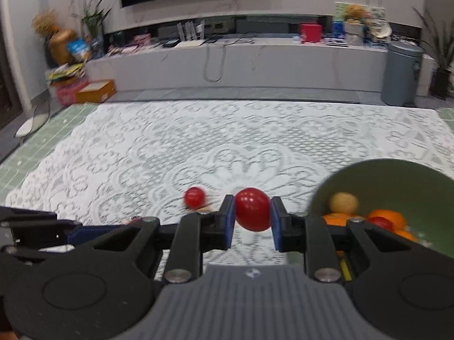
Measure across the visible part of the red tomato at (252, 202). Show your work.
Actual size ≈ 2.6 cm
Edge pixels: (252, 187), (252, 231)
Apparent size = 231 - 187 = 44 px
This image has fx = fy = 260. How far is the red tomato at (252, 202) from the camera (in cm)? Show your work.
Distance from the camera = focal length * actual size / apparent size = 260 * 2.6 / 44 = 15.4 cm
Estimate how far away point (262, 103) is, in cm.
57.2
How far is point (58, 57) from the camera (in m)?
1.781
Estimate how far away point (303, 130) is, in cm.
46.7
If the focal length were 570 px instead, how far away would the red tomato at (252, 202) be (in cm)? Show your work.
Distance from the camera = focal length * actual size / apparent size = 570 * 2.6 / 44 = 33.7 cm
